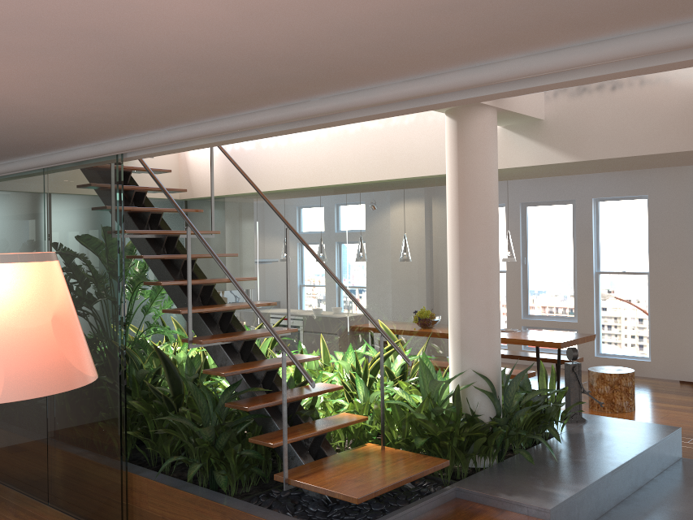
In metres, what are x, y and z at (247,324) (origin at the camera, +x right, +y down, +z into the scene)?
(-1.00, 0.65, 7.34)

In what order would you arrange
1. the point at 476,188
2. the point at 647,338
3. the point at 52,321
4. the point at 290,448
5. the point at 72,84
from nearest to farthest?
the point at 52,321, the point at 72,84, the point at 290,448, the point at 476,188, the point at 647,338

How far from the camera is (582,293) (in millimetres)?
9723

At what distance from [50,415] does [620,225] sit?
7.40m

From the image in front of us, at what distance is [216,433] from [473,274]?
1787 millimetres

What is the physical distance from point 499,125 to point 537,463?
234cm

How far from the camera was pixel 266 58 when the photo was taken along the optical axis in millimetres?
2419

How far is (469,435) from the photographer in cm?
420

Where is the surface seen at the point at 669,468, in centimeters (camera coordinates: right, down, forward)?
(223, 144, 496)

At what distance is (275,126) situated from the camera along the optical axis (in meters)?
3.45

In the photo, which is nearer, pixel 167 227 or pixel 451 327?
pixel 451 327

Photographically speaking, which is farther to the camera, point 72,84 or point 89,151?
point 89,151

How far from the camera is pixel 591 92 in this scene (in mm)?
4714

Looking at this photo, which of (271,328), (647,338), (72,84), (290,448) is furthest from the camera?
(647,338)

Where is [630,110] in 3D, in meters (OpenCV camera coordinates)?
(1.81, -0.96, 4.55)

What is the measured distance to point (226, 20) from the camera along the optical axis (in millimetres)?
2013

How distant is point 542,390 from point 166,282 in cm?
245

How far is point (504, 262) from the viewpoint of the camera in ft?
34.9

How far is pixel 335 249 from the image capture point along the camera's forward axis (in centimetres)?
650

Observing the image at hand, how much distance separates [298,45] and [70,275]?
3.02 meters

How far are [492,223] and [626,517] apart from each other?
1.86m

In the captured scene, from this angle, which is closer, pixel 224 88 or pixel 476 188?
pixel 224 88

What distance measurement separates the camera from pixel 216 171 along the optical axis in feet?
24.2
